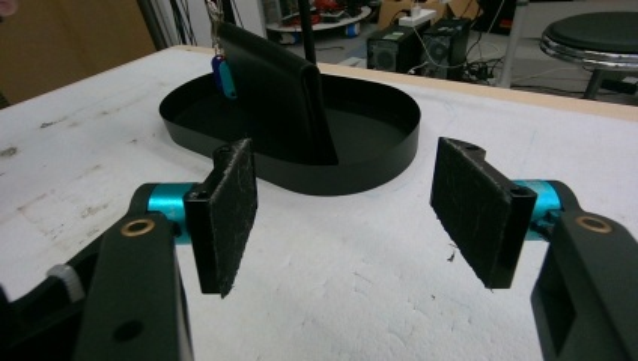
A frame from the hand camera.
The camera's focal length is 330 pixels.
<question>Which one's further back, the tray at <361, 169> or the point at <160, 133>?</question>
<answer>point at <160, 133></answer>
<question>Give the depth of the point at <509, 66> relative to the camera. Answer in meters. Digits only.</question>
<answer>1.559</answer>
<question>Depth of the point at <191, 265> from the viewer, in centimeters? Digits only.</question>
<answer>21.9</answer>
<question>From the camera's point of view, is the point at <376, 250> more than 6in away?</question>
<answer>yes</answer>
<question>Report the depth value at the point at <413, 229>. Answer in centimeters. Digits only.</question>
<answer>22.1</answer>
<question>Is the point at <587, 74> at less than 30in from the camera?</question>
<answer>no</answer>
